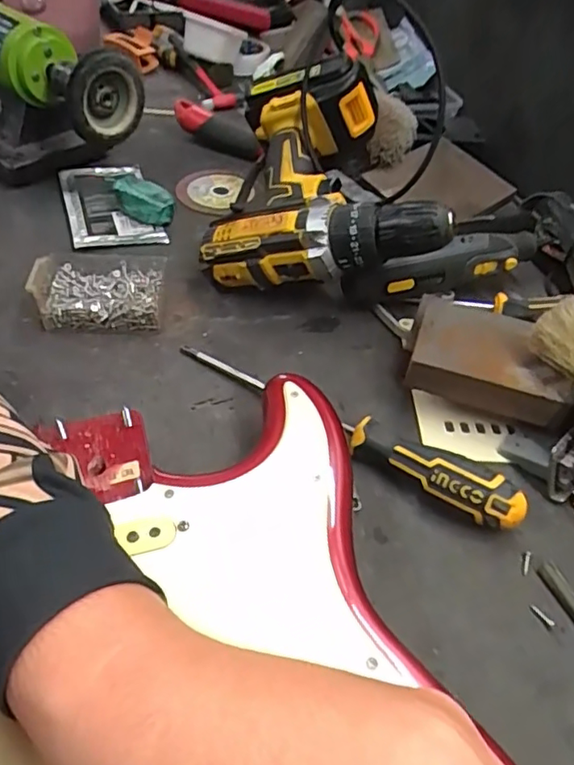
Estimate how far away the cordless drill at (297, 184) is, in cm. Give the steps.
Edges: (289, 71), (287, 282)
True span across the line of sight: about 17.7 cm
Span in pixels = sqrt((289 - 287)^2 + (282 - 71)^2) = 211 px
Focal length: about 580 px
Depth = focal length * true span / span in pixels = 580 * 17.7 / 211 = 48.7 cm
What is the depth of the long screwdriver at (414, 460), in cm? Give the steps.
Edges: (192, 347), (507, 529)
True span across the line of sight: about 23.4 cm
Span in pixels = sqrt((507 - 192)^2 + (529 - 347)^2) = 364 px
Depth = focal length * true span / span in pixels = 580 * 23.4 / 364 = 37.3 cm
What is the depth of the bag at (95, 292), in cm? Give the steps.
Edges: (24, 288), (163, 288)
True span across the line of sight: about 10.7 cm
Span in pixels = 163 - 24 = 139 px
Depth = focal length * true span / span in pixels = 580 * 10.7 / 139 = 44.6 cm
